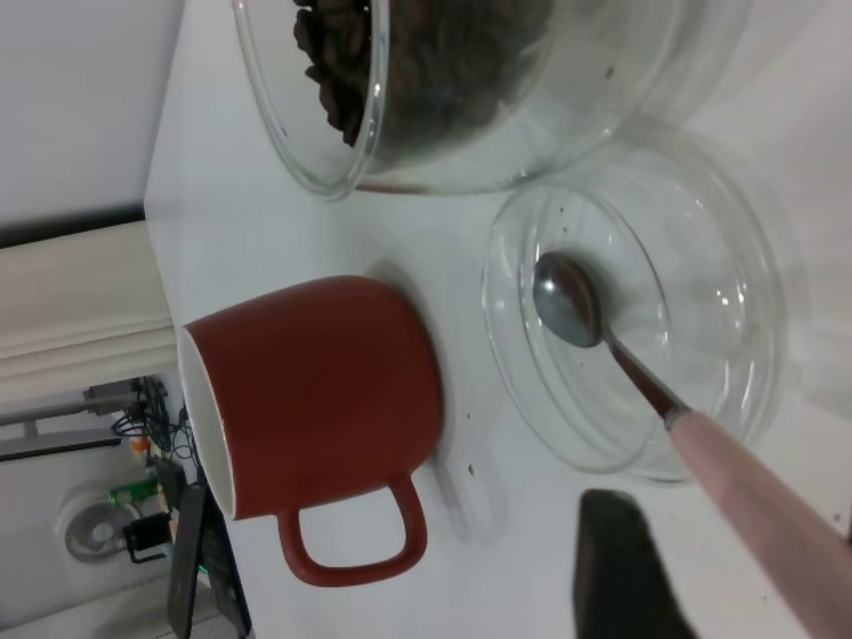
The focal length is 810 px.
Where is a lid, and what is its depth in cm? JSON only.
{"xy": [672, 240], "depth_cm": 19.7}
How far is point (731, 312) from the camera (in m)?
0.19
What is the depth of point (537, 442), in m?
0.27
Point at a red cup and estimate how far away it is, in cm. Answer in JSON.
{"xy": [312, 385], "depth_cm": 29.9}
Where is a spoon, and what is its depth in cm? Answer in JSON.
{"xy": [800, 551], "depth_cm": 12.7}
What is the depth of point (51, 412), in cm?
203.4
